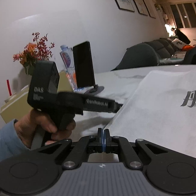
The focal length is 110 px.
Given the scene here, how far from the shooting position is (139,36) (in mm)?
1626

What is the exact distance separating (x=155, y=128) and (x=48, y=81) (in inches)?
7.44

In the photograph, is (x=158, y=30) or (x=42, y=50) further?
(x=158, y=30)

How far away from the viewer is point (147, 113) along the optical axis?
0.673ft

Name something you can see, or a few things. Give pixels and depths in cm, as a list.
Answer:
- bottle [67,60]: 46.1 cm
- desk [123,75]: 49.5 cm
- stand [96,90]: 43.6 cm
- bag [169,120]: 16.8 cm

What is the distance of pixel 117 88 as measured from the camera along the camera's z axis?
1.269 feet

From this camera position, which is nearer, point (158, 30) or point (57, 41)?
point (57, 41)

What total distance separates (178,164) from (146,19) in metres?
2.71

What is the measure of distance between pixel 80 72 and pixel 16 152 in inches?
12.64

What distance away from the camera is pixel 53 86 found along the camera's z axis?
7.26 inches

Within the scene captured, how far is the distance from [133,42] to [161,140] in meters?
1.70

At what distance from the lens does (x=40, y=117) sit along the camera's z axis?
0.16 m

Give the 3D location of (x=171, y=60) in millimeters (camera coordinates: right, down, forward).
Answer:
(779, -422, 971)

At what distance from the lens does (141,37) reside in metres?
1.67

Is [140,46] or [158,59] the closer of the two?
[158,59]

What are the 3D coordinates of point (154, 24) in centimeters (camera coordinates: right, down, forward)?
(139.4, -190.3, 213.9)

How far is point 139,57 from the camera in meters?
1.08

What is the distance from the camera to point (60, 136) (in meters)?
0.17
